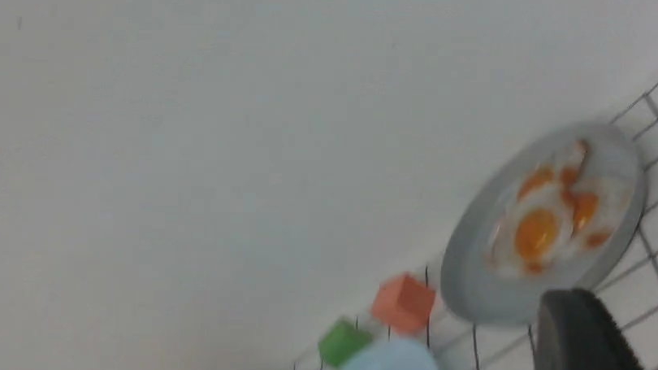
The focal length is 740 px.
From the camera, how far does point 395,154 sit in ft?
2.030

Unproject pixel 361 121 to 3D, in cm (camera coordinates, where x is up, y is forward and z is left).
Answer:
(5.2, 60.2, -2.7)

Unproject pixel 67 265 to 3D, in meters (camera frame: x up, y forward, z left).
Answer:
(-0.075, 0.702, 0.244)

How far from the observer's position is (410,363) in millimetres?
578

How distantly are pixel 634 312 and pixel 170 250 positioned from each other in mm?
418

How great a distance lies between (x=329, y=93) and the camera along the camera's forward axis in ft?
1.932

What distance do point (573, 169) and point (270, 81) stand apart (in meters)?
0.244

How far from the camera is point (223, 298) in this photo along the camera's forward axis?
2.372 feet

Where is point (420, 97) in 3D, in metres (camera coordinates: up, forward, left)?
(0.070, 0.587, -0.073)

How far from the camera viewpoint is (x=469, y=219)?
62.7cm

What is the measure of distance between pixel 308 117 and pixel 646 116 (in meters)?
0.259

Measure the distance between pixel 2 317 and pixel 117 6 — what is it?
363mm

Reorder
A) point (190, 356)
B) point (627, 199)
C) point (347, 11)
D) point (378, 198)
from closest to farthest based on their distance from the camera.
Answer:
point (627, 199)
point (347, 11)
point (378, 198)
point (190, 356)

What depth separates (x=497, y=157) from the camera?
0.617 meters

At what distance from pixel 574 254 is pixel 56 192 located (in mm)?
437

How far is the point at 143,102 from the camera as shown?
1.973ft

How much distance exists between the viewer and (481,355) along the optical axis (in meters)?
0.523

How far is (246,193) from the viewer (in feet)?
2.128

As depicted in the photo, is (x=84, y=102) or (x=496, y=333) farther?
(x=84, y=102)

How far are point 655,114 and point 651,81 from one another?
0.140ft

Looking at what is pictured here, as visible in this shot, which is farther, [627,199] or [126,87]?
[126,87]

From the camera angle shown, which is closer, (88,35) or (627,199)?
(627,199)

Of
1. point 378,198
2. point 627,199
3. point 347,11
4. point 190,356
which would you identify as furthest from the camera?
point 190,356
